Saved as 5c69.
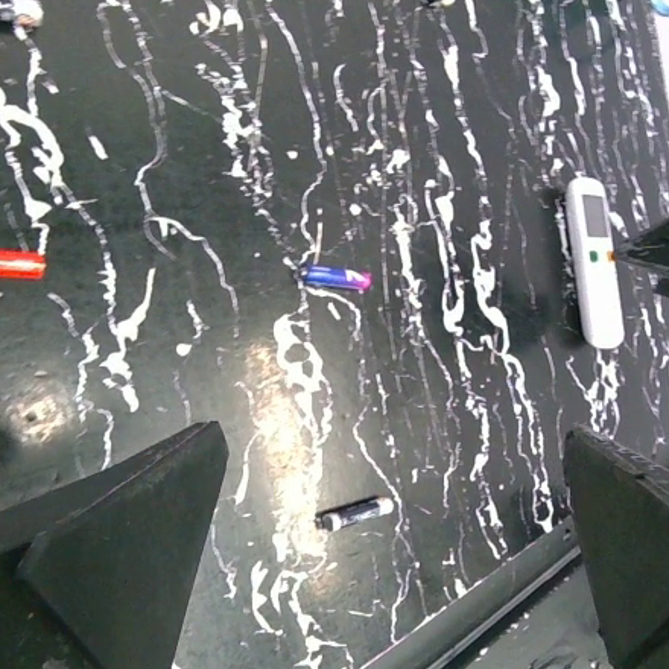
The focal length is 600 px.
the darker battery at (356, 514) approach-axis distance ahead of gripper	6.5 centimeters
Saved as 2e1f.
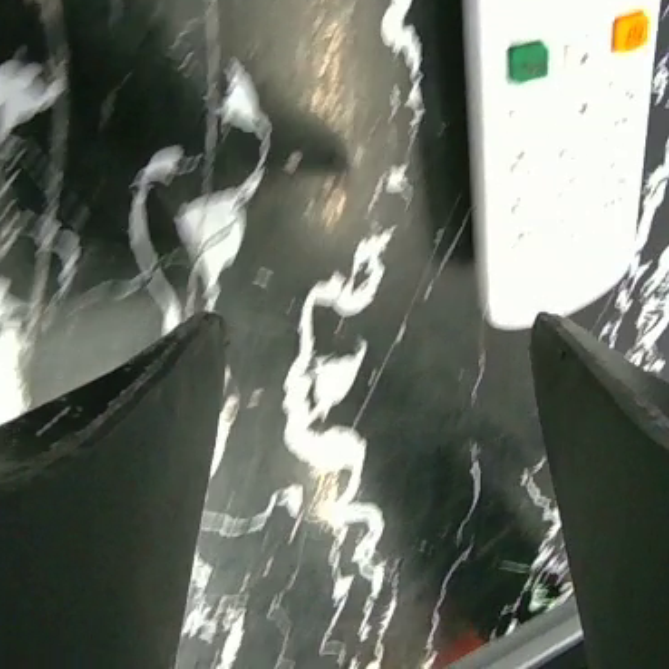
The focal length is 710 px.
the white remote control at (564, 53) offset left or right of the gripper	Right 4.3 centimeters
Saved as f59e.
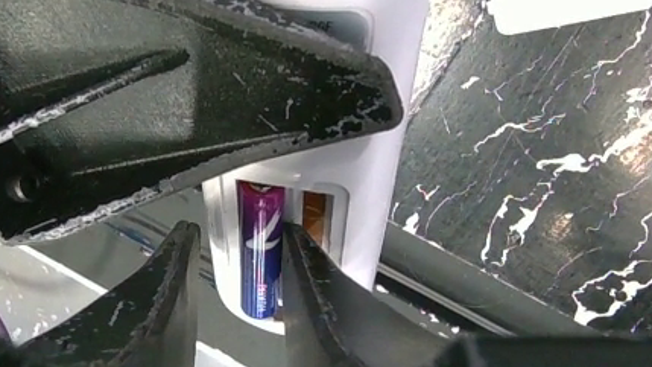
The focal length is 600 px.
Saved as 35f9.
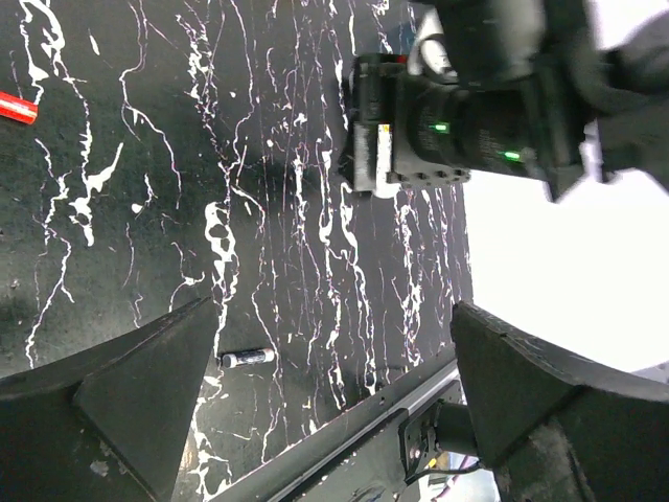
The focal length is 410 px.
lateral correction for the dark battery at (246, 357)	Left
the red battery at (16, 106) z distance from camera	19.2 centimeters
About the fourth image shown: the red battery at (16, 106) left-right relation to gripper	Left
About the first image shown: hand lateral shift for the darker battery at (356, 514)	Left 2.1 centimeters
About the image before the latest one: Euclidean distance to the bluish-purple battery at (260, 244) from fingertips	1.2 centimeters
